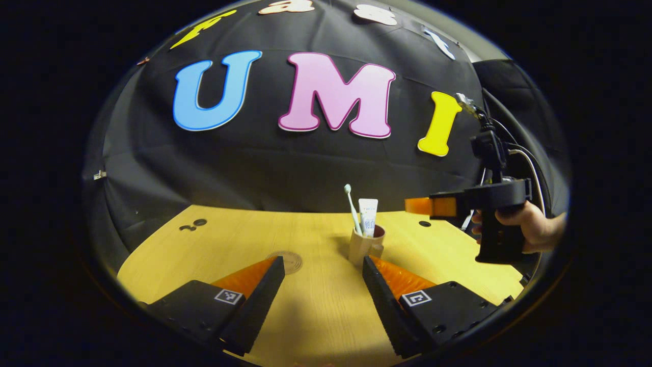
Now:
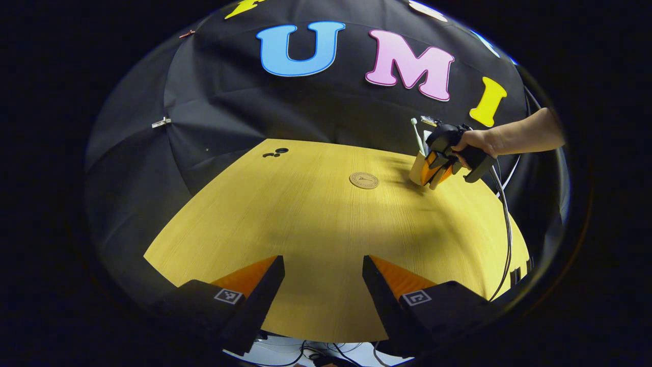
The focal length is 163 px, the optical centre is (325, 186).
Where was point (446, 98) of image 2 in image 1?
[386, 133]
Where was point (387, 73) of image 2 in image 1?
[306, 113]
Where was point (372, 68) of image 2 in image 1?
[286, 109]
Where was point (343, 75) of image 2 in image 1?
[253, 125]
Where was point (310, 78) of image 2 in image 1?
[218, 132]
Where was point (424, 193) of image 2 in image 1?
hidden
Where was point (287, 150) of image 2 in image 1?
[206, 221]
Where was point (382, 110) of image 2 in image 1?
[305, 164]
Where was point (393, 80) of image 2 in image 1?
[315, 122]
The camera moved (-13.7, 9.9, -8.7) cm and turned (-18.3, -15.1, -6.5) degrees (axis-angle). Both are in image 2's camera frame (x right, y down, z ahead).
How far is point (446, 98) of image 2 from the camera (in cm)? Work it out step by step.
Match in image 1: (386, 133)
Lens distortion: too large to triangulate
Depth ≈ 42.4 cm
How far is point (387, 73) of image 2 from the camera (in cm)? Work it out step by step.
Match in image 1: (306, 113)
Lens distortion: too large to triangulate
Depth ≈ 41.8 cm
